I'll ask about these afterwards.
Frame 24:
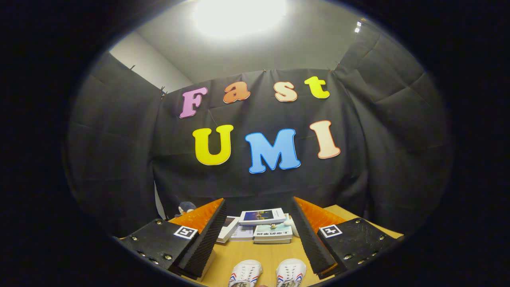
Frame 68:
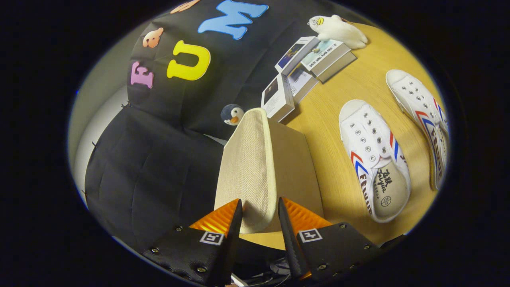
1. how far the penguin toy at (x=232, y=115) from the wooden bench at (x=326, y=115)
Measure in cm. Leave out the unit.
37.8
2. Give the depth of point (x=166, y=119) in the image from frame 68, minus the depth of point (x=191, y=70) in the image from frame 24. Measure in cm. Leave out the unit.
-88.3
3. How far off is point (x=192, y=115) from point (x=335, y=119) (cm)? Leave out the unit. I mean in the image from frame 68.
104.3
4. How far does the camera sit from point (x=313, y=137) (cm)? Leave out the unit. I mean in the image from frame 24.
89.5
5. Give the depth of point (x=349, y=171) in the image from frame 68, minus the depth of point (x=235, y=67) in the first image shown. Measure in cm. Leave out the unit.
-174.8
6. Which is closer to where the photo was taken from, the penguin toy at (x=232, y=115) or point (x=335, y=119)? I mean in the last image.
point (x=335, y=119)
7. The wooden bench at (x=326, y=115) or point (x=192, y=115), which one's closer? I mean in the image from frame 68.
wooden bench at (x=326, y=115)
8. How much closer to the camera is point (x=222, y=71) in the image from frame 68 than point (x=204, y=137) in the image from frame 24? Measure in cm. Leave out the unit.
31.0
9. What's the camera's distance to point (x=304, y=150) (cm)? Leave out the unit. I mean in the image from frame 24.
89.3
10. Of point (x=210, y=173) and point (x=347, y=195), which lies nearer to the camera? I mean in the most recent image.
point (x=347, y=195)
